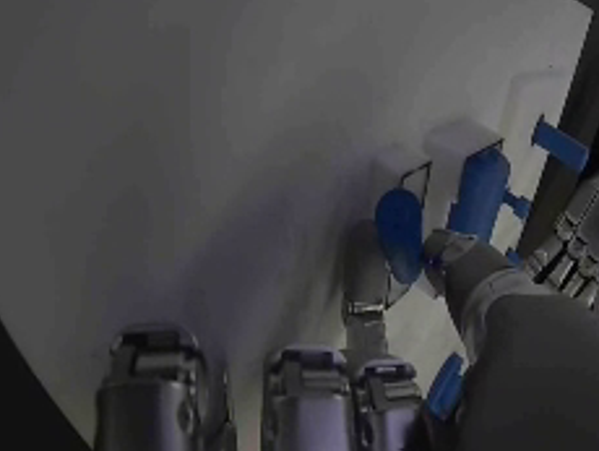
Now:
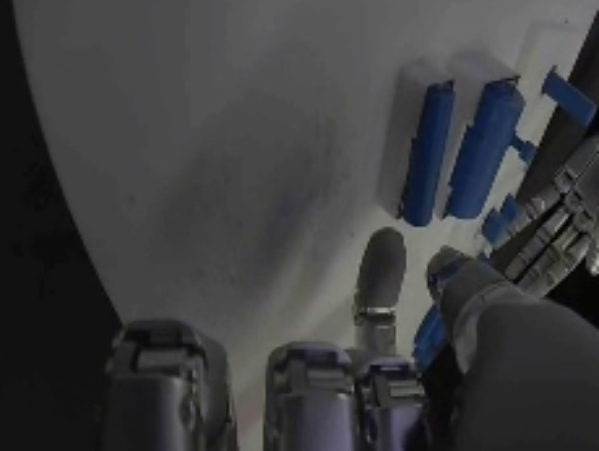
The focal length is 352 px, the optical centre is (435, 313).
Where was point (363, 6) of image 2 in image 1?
[319, 105]
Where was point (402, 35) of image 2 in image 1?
[368, 124]
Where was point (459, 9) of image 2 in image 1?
[430, 82]
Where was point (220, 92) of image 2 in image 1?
[170, 230]
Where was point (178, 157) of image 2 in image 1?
[136, 302]
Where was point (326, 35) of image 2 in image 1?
[281, 144]
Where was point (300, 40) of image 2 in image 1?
[252, 157]
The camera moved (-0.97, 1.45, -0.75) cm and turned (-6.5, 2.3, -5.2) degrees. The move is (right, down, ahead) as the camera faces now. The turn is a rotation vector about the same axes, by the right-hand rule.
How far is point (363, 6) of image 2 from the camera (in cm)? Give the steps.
In image 1: (319, 105)
Lens distortion: too large to triangulate
Estimated depth ≈ 9.0 cm
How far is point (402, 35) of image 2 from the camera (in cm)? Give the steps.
In image 1: (368, 124)
Lens distortion: too large to triangulate
Estimated depth ≈ 11.0 cm
